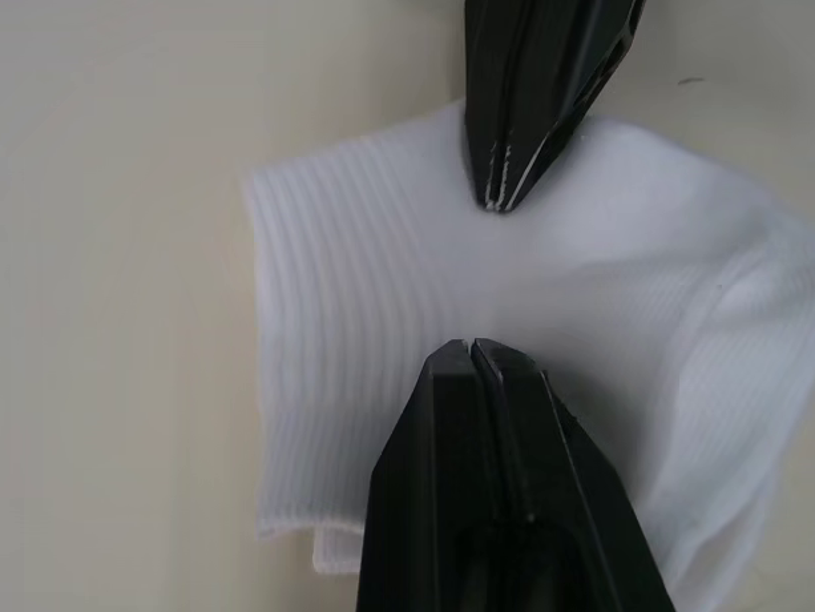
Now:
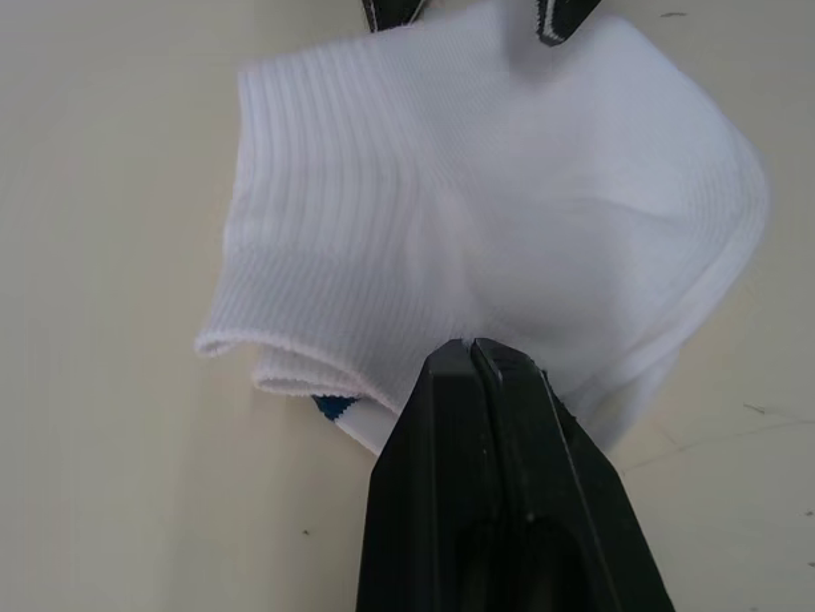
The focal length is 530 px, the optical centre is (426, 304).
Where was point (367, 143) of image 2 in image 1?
[408, 265]
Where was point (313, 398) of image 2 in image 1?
hidden
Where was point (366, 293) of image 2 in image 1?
hidden
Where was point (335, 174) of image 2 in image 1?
[382, 309]
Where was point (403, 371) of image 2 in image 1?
hidden
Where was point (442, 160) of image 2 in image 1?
[489, 275]
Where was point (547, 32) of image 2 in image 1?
moved
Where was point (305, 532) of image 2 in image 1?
out of view
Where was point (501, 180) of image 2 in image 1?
[555, 290]
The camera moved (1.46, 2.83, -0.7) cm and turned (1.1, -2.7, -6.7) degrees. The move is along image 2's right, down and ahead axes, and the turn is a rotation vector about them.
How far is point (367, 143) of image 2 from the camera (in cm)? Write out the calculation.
Same point in image 1: (408, 265)
Lens distortion: small
Without the rotation = (408, 265) rotated by (-1.1, 2.7, 6.7) degrees = (437, 275)
Shift in y = 275 − 143 = 132 px
Pixels from centre = 275 − 304 = -29 px
Depth = (focal length × move down − pixels from centre × move ahead) ÷ shift = (530 × 2.83 − (-29) × (-0.7)) ÷ 132 = (1499.9 − 20.3) ÷ 132 = 1479.6 ÷ 132 = 11.2 cm
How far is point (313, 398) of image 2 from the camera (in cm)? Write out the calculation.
Same point in image 1: hidden, so can't triangulate
Estimated depth ≈ 10.3 cm
